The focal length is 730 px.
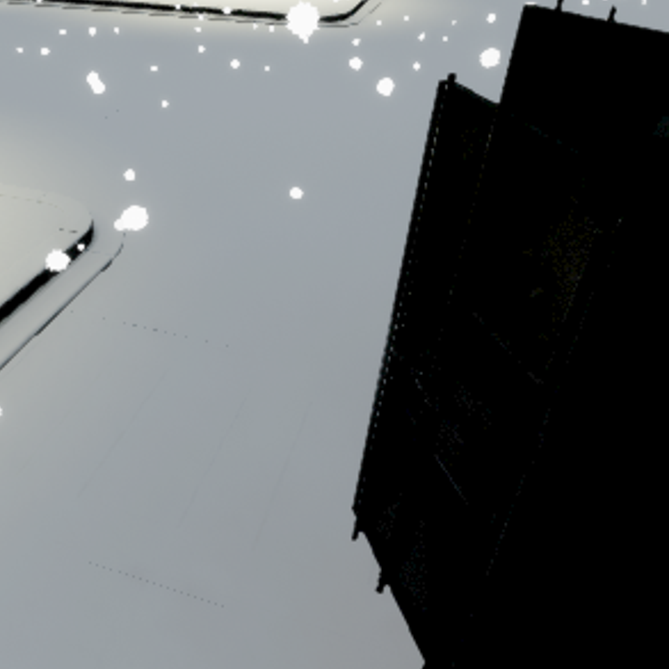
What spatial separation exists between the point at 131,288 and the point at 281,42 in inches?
563

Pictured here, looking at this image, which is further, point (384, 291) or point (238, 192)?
point (238, 192)

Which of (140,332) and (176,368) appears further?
(140,332)

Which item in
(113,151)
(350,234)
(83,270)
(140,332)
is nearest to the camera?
(140,332)

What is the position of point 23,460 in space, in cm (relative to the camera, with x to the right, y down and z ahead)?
(-253, 102, 555)

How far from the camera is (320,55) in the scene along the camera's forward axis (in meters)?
19.1

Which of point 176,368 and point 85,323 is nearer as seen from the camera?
point 176,368

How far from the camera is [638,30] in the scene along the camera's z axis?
347 cm

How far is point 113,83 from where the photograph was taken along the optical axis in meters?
15.6

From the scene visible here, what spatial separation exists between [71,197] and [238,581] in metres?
7.13

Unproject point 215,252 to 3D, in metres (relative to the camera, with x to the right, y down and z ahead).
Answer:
(-1.53, -1.03, 9.12)

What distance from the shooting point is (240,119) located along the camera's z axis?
14.0 m

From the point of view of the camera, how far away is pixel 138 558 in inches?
193

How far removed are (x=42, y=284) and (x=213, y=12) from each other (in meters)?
17.9

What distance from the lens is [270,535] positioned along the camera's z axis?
17.4ft

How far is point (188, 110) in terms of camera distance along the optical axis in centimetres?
1426

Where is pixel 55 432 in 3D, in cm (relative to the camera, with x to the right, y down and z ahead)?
(-237, 84, 587)

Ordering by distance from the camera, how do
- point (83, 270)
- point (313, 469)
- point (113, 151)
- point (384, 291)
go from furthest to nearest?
point (113, 151), point (384, 291), point (83, 270), point (313, 469)

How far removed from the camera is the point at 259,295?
27.3ft

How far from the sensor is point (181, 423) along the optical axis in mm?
6215

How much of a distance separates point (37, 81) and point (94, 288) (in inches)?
382

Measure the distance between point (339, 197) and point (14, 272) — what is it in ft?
16.9

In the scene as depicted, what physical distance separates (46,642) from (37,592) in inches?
15.5
